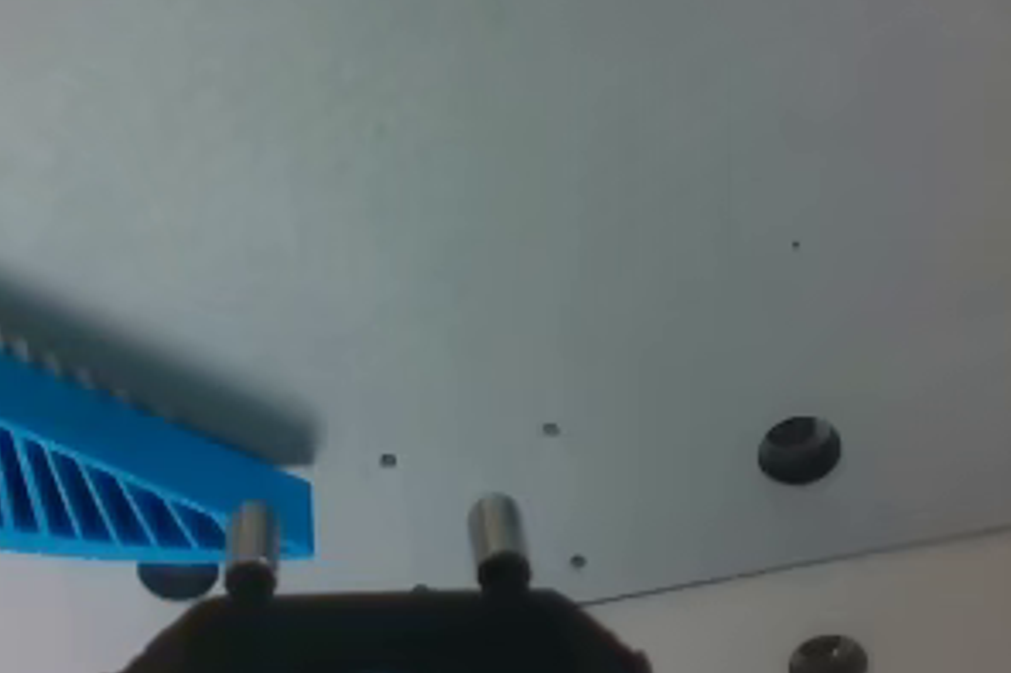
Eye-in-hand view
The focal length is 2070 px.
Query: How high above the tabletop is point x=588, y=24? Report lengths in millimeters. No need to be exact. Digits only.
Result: 0
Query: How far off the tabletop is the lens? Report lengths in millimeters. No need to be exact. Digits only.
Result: 383
